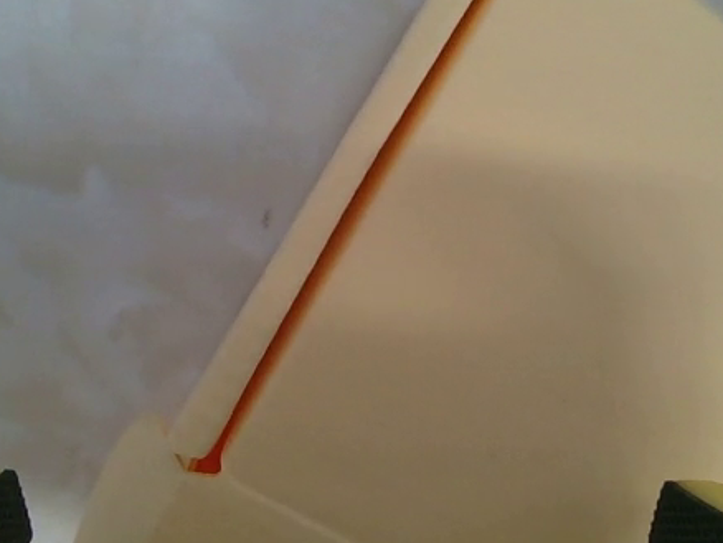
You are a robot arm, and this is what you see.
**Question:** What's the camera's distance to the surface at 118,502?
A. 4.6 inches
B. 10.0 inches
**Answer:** A.

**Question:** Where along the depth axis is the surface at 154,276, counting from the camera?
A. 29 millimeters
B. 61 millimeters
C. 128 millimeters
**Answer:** C.

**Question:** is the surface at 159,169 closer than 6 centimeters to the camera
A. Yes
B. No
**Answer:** B.

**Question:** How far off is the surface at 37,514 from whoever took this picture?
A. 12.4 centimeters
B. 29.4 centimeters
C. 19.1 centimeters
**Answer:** A.

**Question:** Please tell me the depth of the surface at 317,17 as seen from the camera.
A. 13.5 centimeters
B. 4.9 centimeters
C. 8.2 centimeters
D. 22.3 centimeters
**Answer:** A.

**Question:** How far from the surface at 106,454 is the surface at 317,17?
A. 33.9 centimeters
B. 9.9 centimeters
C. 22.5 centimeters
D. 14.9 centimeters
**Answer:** B.

